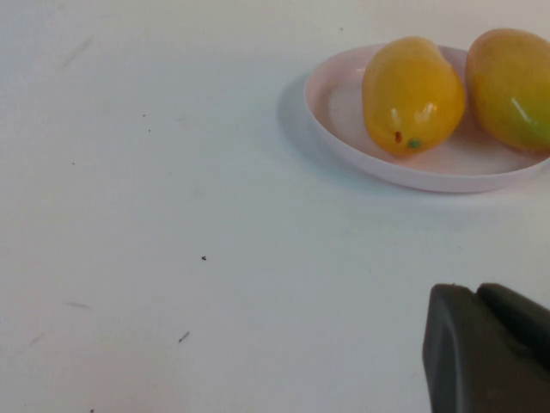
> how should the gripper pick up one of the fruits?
gently around its sides, without squeezing hard
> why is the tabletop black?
it isn't, the tabletop is white
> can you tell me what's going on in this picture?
a pale pink plate with two yellowish fruits, which look like mangoes, sits on a white, scuffed table near the top right. a dark gripper finger pokes in at the bottom right. the rest of the table is empty apart from some small dark specks and marks.
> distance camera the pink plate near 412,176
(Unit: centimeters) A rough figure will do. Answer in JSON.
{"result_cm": 31}
